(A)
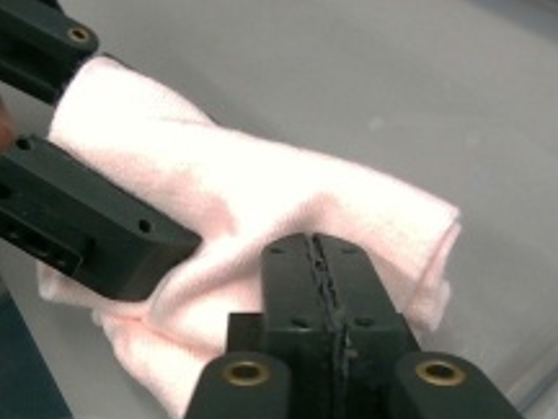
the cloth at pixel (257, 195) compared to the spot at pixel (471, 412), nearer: The spot at pixel (471, 412)
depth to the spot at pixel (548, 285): 12.3 cm
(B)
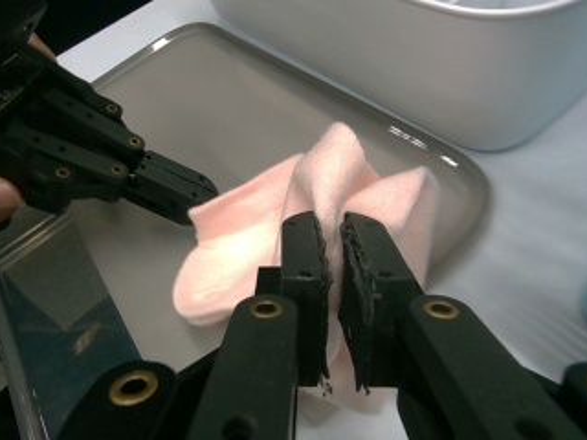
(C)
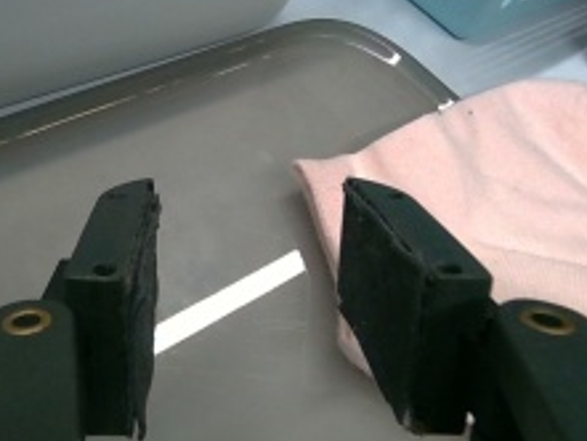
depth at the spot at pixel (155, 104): 18.3 cm
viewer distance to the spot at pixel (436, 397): 8.1 cm
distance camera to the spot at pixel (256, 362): 14.6 cm
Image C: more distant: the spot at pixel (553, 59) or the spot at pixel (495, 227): The spot at pixel (553, 59)
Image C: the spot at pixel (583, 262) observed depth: 18.8 cm
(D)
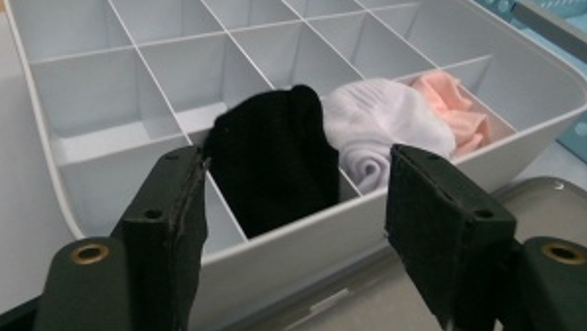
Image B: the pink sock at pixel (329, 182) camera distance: 10.1 cm
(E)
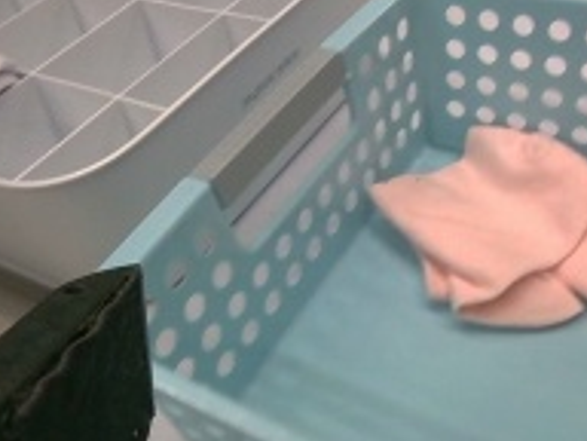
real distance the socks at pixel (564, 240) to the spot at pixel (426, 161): 8.9 cm
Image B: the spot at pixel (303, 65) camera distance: 27.7 cm
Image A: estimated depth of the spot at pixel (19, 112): 19.5 cm
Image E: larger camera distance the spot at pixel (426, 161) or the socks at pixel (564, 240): The spot at pixel (426, 161)
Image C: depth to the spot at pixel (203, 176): 17.3 cm
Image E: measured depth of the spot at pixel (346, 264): 28.2 cm
